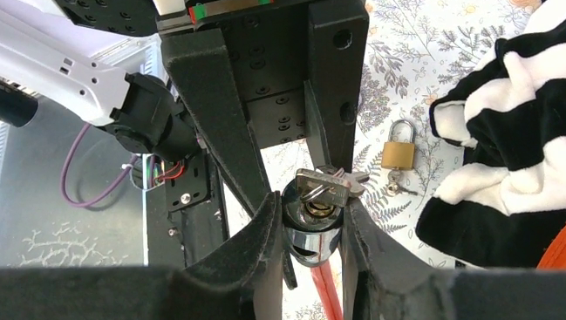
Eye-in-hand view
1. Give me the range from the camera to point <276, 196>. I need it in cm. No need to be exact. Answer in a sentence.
Point <276, 196> has a depth from the camera of 14 centimetres.
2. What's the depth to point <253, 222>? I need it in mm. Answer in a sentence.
Point <253, 222> has a depth from the camera of 109 millimetres.
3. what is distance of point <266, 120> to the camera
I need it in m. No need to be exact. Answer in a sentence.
The estimated depth of point <266, 120> from the camera is 0.19 metres.
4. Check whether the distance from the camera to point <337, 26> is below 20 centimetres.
Yes
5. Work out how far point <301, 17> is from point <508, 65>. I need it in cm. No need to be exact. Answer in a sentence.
Point <301, 17> and point <508, 65> are 28 centimetres apart.
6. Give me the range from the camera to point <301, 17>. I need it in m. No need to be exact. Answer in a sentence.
Point <301, 17> lies at roughly 0.14 metres from the camera.
